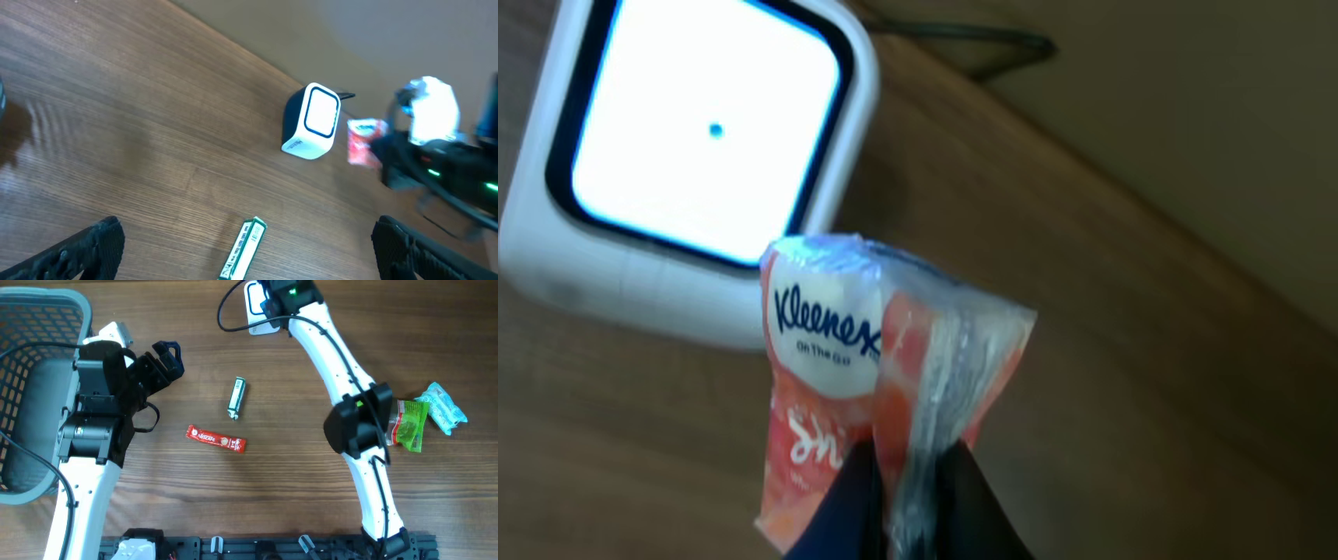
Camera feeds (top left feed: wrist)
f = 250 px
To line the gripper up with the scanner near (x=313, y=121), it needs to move 113mm to the right.
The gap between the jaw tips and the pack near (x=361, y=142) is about 354mm.
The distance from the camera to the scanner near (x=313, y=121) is 451mm.
